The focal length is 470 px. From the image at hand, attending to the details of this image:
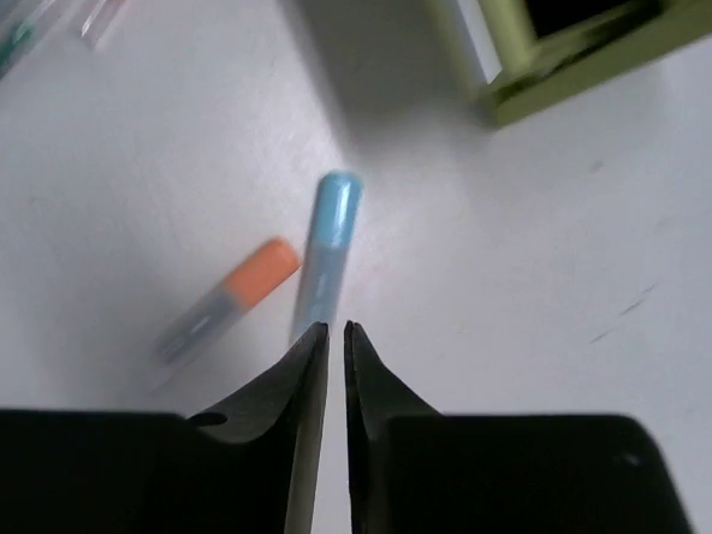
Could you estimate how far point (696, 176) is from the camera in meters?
0.366

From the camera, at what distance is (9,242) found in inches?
10.35

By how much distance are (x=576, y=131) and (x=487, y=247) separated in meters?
0.108

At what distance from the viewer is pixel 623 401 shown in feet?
1.189

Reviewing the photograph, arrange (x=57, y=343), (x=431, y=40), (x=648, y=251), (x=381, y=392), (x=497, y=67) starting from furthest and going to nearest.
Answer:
(x=648, y=251), (x=431, y=40), (x=57, y=343), (x=497, y=67), (x=381, y=392)

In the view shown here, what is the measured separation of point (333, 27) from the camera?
0.977 ft

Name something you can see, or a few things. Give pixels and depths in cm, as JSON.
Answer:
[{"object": "light blue pen", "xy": [330, 244], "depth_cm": 28.7}, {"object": "orange-capped pen", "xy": [230, 296], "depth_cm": 28.0}]

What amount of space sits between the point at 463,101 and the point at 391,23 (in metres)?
0.069

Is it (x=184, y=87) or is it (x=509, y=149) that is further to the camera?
(x=509, y=149)

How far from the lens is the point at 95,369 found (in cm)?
27.6

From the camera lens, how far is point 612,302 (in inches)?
13.97

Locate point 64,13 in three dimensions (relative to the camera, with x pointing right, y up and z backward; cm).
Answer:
(-16.2, 14.1, -26.4)

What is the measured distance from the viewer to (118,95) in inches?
10.72

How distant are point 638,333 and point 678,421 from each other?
8.7cm

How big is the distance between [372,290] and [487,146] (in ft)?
0.418

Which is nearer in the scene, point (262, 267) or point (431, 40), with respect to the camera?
point (262, 267)

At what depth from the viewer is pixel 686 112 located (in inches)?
14.17

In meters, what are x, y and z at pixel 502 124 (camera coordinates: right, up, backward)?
(0.097, 0.094, -0.314)
